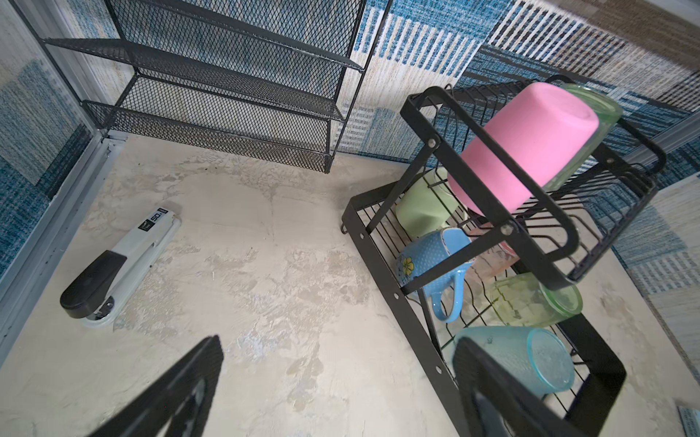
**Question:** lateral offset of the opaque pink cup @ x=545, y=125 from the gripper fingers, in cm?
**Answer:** To line the gripper up with the opaque pink cup @ x=545, y=125, it needs to move 16.2 cm to the right.

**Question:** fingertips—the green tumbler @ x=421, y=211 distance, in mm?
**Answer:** From the fingertips, the distance to the green tumbler @ x=421, y=211 comes to 353 mm.

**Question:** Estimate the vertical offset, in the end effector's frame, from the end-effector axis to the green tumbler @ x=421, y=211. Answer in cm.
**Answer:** The up/down offset of the green tumbler @ x=421, y=211 from the tool axis, in the end effector's frame, is 9.8 cm down.

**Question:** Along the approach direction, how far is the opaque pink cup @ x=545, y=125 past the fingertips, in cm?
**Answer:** Depth-wise, along the approach, the opaque pink cup @ x=545, y=125 lies in front of the fingers by 13.6 cm.

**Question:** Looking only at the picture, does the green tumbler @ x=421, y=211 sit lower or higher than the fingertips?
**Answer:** In the picture, the green tumbler @ x=421, y=211 appears higher than the fingertips.

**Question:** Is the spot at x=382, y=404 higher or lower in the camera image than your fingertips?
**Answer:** In the camera image, the spot at x=382, y=404 appears lower than the fingertips.

